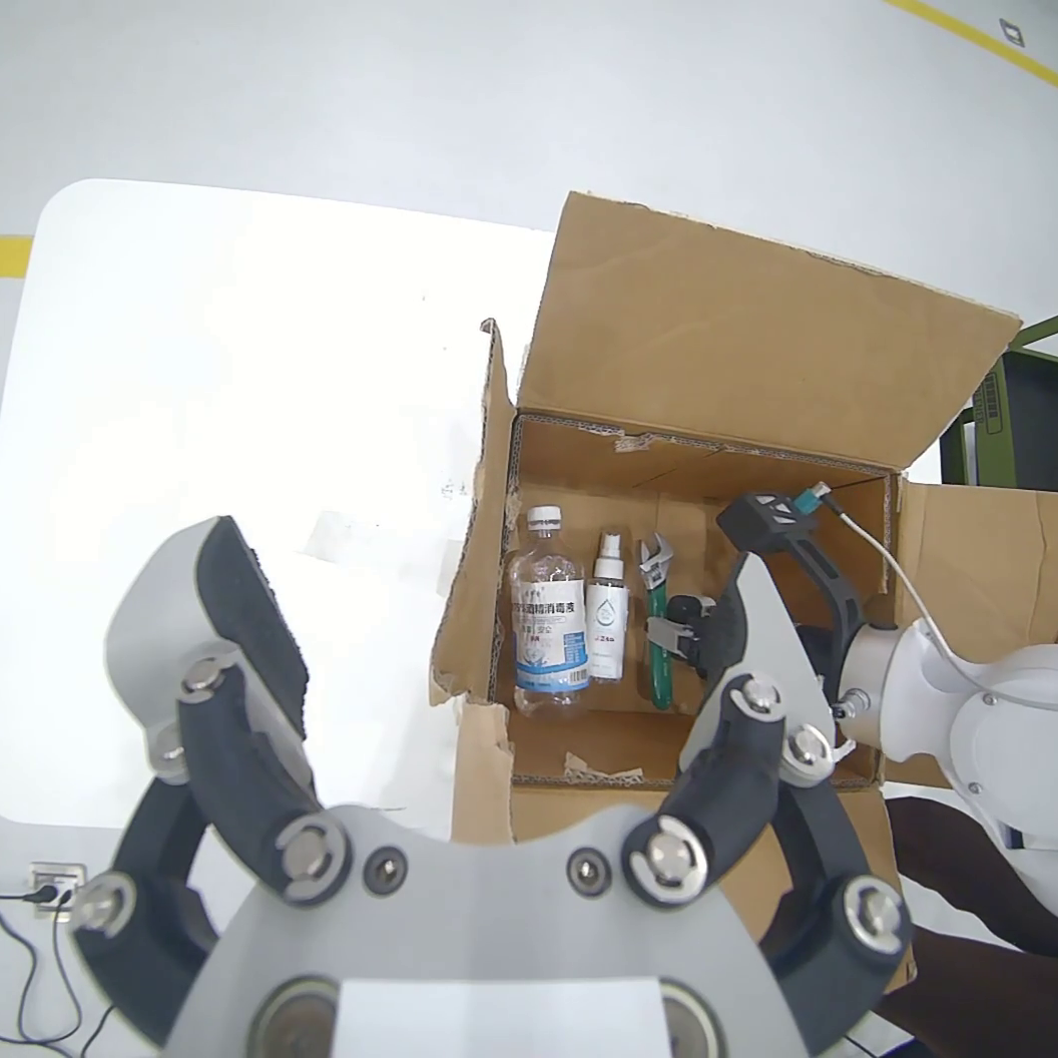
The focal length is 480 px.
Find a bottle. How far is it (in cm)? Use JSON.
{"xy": [546, 582], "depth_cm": 39.6}
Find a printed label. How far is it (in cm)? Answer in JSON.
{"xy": [551, 659], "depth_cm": 39.0}
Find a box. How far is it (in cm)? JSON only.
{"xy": [697, 365], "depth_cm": 28.7}
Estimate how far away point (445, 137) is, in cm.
113.5
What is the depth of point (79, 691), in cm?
39.6
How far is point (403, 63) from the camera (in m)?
1.134
